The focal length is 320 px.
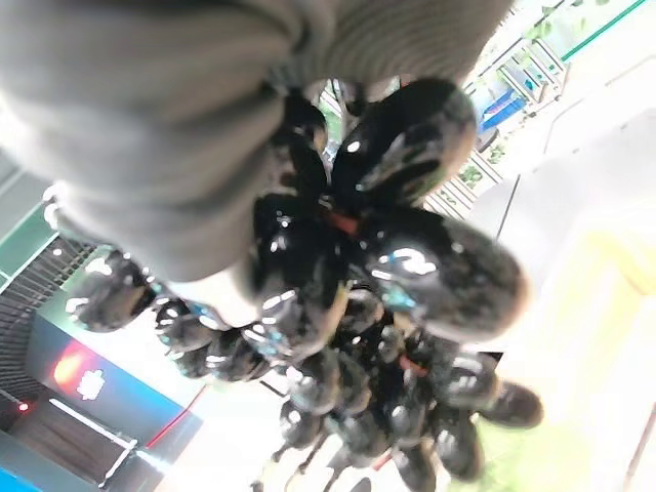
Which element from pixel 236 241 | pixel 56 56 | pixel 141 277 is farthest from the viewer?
pixel 141 277

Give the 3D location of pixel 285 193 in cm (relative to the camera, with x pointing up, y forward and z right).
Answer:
(1.3, 6.3, -0.5)

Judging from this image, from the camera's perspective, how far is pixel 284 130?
0.207ft

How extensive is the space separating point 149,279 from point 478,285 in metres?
0.078

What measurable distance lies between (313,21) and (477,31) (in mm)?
27

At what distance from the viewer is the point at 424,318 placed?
54mm

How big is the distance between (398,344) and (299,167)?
98 millimetres

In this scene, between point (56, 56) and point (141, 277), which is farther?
point (141, 277)

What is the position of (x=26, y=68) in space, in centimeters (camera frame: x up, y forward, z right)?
(1.8, 2.9, -2.6)

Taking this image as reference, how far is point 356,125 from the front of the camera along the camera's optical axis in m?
0.060

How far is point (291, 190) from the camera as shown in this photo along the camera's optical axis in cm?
6.3

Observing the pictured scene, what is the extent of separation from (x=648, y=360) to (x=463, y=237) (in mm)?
396

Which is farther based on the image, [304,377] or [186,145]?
[304,377]

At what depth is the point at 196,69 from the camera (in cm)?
3.3

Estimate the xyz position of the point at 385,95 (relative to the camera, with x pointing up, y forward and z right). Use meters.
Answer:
(0.031, 0.061, 0.014)

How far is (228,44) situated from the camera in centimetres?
3.3

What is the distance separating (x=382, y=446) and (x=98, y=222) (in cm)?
13.2

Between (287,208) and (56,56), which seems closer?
(56,56)

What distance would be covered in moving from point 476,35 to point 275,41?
0.033 m

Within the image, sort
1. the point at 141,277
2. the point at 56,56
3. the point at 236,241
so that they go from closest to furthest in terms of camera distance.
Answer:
the point at 56,56
the point at 236,241
the point at 141,277

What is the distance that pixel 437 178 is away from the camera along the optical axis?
58mm

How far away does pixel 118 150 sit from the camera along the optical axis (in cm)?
3.5

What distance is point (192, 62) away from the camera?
3.2cm
